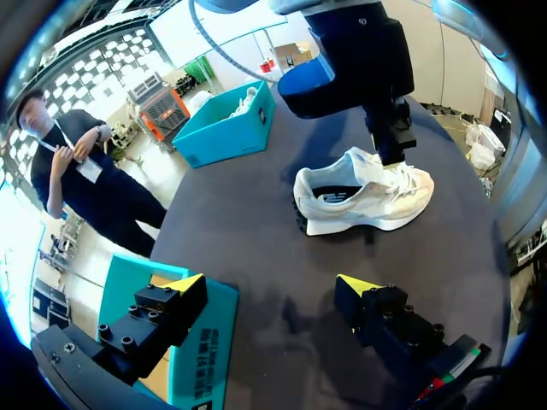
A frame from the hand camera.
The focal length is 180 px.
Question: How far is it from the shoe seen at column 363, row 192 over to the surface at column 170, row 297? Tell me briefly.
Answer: Looks like 25.7 cm.

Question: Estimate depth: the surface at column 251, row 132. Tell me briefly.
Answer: It's 49.2 cm away.

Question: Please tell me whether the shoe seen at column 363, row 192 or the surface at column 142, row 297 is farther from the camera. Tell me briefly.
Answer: the shoe seen at column 363, row 192

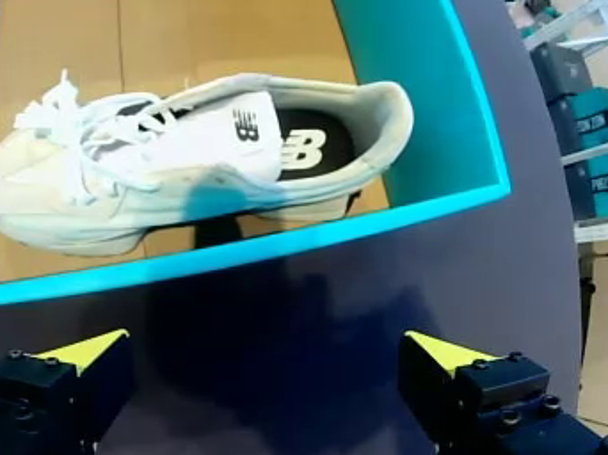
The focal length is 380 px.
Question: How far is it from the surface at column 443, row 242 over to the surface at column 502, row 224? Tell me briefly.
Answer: Looks like 9.2 cm.

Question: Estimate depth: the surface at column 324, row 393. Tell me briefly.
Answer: It's 30.4 cm away.

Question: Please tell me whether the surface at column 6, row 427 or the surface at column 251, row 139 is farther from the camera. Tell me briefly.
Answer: the surface at column 251, row 139

